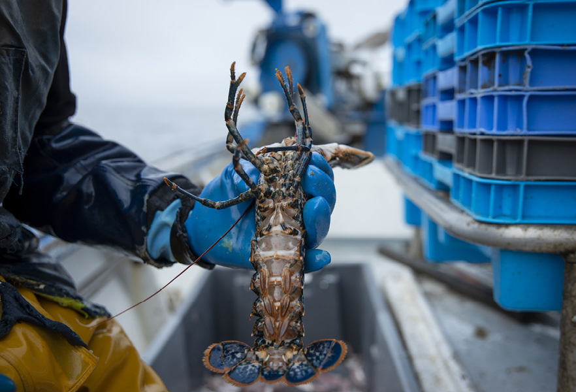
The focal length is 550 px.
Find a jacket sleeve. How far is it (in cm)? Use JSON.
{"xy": [92, 191], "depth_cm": 46.7}
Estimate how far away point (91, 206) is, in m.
0.47
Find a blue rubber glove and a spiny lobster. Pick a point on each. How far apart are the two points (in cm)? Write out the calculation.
Blue rubber glove: at (245, 228), depth ≈ 44.2 cm
Spiny lobster: at (278, 251), depth ≈ 40.4 cm
Gap across the image ≈ 3.1 cm
Depth gap = 44.2 − 40.4 = 3.8 cm
Total distance = √(gap across the image² + depth gap²) = √(3.1² + 3.8²) = 4.9 cm
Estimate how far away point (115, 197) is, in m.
0.47
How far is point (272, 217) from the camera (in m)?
0.41
